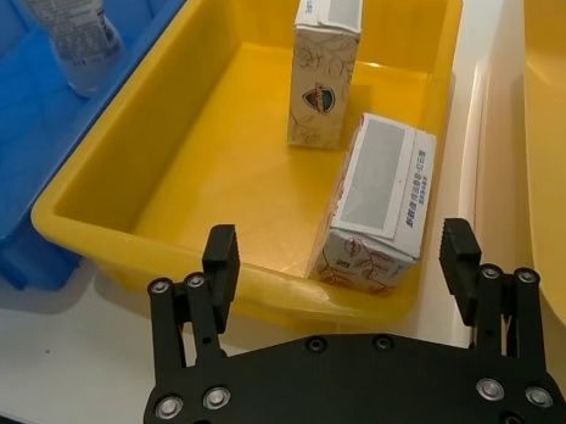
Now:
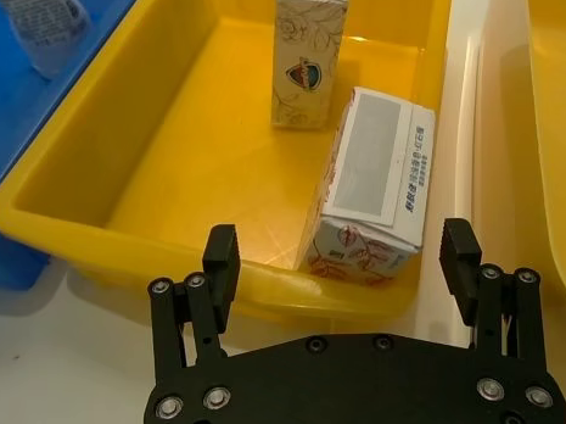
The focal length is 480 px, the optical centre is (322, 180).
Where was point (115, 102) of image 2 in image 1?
[144, 120]
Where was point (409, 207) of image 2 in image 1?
[409, 223]
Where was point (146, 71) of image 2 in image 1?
[173, 91]
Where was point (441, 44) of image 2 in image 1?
[446, 73]
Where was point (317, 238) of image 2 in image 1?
[325, 248]
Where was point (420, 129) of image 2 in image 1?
[422, 153]
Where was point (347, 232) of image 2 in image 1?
[353, 243]
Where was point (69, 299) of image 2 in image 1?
[95, 298]
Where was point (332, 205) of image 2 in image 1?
[340, 219]
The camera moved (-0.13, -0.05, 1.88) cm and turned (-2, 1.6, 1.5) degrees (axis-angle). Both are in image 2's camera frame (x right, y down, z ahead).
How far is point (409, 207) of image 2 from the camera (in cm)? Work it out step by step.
In image 1: (409, 223)
Lens distortion: small
With the camera's turn undone = (409, 223) rotated by (2, -1.6, -1.5) degrees = (396, 204)
Disparity in x = 396 − 409 = -13 px
Pixels from centre = 396 − 322 = 74 px
Depth = (focal length × move right − pixels from centre × move ahead) ÷ disparity = (480 × (-0.13) − 74 × 1.88) ÷ (-13) = (-62.4 − 139.12) ÷ (-13) = -201.52 ÷ (-13) = 15.5 cm
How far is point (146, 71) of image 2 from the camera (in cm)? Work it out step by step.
In image 1: (173, 91)
Lens distortion: small
With the camera's turn undone = (173, 91) rotated by (2, -1.6, -1.5) degrees = (155, 77)
Disparity in x = 155 − 146 = 9 px, too small to triangulate
Depth by eye ≈ 27.2 cm
